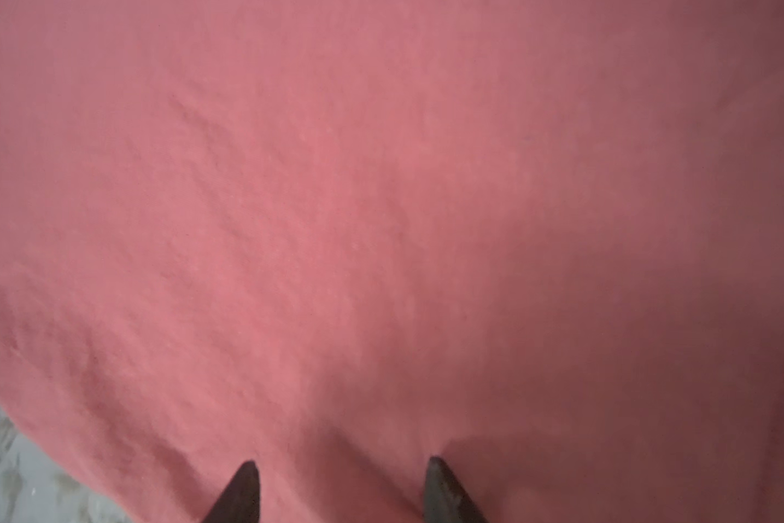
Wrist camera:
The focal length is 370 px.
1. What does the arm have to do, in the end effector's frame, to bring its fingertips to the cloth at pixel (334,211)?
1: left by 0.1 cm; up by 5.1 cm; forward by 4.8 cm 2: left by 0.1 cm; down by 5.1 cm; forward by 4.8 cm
1
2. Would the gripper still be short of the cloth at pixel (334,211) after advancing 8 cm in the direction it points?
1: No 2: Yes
1
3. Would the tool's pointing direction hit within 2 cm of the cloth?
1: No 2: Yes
1
